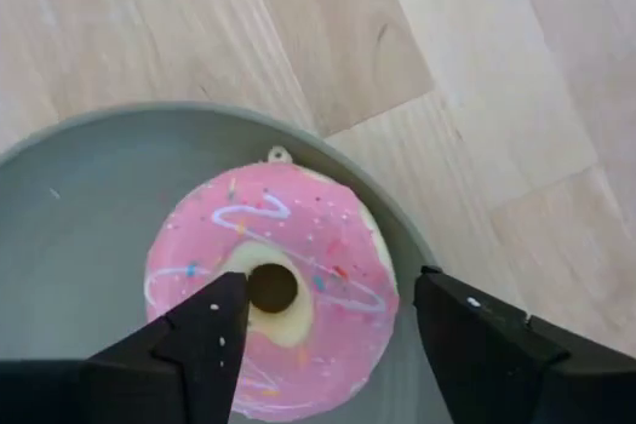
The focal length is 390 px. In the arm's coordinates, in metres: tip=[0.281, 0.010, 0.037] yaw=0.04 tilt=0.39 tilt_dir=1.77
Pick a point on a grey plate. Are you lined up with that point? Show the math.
Grey plate: pixel (13, 273)
Going straight down, the gripper lands at: (330, 274)
Gap right in the picture ≈ -0.127 m
Gap up in the picture ≈ -0.005 m
Picture right, in the arm's axes = (cos(yaw), sin(yaw)) = (cos(0.04), sin(0.04)) = (0.999, 0.040)
Picture up, in the arm's axes = (-sin(yaw), cos(yaw)) = (-0.040, 0.999)
Move = gap right × picture right + gap up × picture up = -0.127 × (0.999, 0.040) + (-0.005) × (-0.040, 0.999) = (-0.127, -0.010) m
Target = tip + move = (0.281, 0.010) + (-0.127, -0.010) = (0.154, 0.000) m
Distance to move = √((-0.127)² + (-0.010)²) = 0.127 m
Lined up (within 0.02 m)? 0.127 ≥ 0.02, so no
